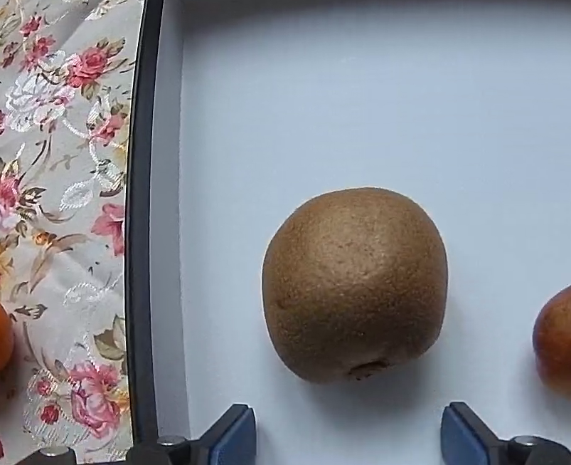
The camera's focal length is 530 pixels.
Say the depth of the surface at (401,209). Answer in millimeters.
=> 131
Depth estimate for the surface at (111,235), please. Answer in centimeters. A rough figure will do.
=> 19
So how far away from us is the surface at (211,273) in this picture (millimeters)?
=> 174
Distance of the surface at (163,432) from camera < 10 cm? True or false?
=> false
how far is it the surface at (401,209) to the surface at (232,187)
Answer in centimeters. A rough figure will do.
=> 7
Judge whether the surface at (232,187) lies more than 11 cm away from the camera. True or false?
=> true
